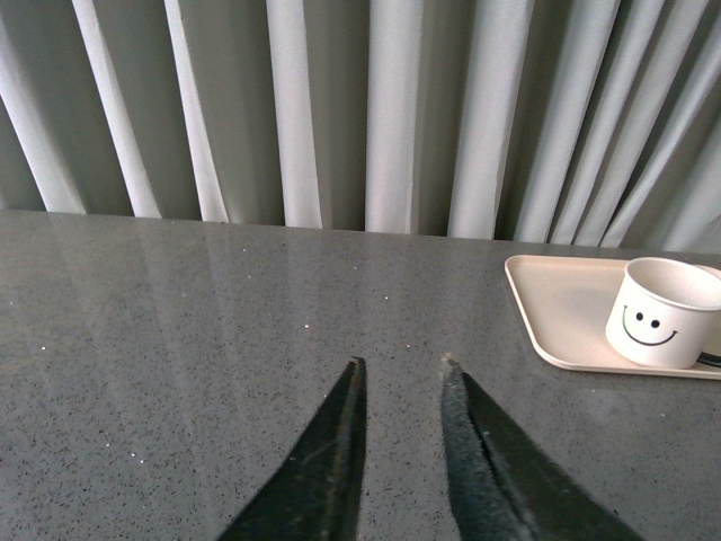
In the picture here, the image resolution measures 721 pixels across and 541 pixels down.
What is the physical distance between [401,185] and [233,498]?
47.2 cm

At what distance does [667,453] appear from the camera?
36.3 cm

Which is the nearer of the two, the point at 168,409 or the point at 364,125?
the point at 168,409

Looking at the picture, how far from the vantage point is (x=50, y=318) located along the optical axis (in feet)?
1.666

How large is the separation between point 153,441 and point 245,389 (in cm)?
8.6

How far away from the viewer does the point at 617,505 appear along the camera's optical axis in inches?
12.77

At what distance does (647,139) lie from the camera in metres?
0.584

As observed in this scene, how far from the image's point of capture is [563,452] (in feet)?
1.187

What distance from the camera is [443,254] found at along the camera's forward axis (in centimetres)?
65.1

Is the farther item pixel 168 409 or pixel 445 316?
pixel 445 316

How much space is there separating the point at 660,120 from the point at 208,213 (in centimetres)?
66.0

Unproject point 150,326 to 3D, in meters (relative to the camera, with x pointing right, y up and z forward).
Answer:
(-0.232, -0.055, 0.496)

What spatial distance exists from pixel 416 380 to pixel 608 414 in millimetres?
173

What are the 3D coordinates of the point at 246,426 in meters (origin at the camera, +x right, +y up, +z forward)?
(-0.096, -0.127, 0.380)

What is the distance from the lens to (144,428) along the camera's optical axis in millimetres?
377

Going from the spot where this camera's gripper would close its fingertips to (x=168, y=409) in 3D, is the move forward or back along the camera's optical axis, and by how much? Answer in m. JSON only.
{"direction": "forward", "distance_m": 0.293}

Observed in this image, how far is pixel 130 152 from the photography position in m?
0.661

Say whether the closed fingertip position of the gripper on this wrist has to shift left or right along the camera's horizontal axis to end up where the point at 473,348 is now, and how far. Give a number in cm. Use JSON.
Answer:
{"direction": "right", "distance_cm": 11.0}

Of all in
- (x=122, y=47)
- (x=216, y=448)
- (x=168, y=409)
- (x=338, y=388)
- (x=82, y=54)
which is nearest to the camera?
(x=338, y=388)

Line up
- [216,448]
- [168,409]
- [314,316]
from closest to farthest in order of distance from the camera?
[216,448] < [168,409] < [314,316]

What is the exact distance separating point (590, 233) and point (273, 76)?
51.0 cm

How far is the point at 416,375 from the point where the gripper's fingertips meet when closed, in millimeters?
343

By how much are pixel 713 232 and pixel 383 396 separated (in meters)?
0.587

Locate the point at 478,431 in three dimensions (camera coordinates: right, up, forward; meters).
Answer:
(0.020, -0.026, 0.075)

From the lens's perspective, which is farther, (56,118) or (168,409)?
(56,118)

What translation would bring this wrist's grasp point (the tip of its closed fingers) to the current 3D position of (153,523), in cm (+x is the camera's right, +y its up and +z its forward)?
(-15.1, -14.9, 20.6)

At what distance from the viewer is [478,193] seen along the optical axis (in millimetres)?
659
